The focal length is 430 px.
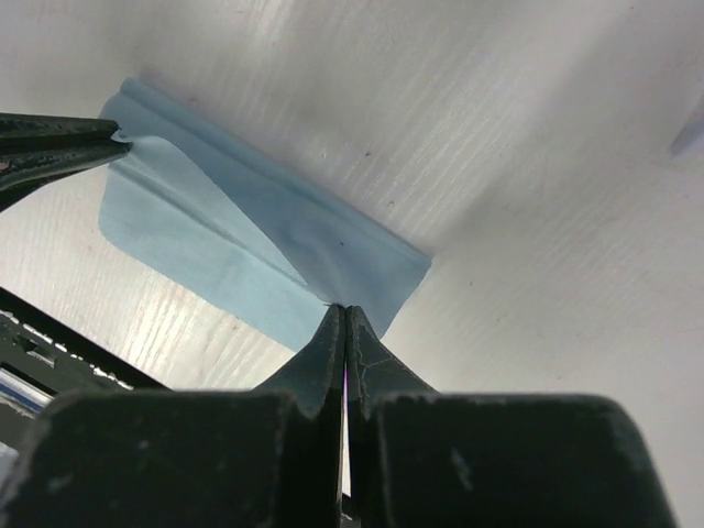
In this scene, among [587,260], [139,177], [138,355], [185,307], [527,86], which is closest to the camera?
[527,86]

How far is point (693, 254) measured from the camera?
0.496 feet

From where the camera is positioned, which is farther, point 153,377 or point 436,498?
point 153,377

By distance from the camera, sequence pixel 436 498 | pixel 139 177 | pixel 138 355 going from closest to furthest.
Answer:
pixel 436 498 < pixel 139 177 < pixel 138 355

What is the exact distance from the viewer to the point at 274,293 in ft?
0.637

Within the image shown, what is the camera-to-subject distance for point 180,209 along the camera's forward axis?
18.5cm

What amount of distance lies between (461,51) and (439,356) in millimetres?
123

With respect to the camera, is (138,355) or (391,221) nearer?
(391,221)

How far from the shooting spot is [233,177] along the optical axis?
170 mm

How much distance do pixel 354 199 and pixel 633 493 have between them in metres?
0.145

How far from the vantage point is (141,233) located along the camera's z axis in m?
0.195

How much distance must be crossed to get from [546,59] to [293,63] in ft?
0.275

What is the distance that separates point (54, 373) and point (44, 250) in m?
0.084

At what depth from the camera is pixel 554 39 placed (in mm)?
132

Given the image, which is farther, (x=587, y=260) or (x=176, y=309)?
(x=176, y=309)

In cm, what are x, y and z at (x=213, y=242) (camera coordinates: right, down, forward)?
(-6.1, -1.0, 18.9)

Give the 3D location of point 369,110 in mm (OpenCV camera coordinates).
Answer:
(6, -55, 152)

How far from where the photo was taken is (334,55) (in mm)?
146

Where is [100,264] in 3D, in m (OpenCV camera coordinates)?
(-0.123, 0.000, 0.209)

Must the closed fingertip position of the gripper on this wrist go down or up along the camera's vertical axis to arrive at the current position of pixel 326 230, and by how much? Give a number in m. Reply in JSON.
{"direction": "up", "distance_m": 0.031}

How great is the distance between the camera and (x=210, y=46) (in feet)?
0.503

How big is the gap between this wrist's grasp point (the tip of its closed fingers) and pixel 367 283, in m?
0.033

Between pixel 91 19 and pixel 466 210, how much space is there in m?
0.156

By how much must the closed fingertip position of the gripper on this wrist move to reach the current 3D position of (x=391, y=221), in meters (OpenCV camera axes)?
(0.017, -0.034, 0.019)

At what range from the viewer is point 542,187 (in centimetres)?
15.1

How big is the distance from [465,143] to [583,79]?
4.0 cm

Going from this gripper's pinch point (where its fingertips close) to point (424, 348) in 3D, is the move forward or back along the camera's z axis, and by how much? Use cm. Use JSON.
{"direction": "forward", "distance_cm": 4.2}
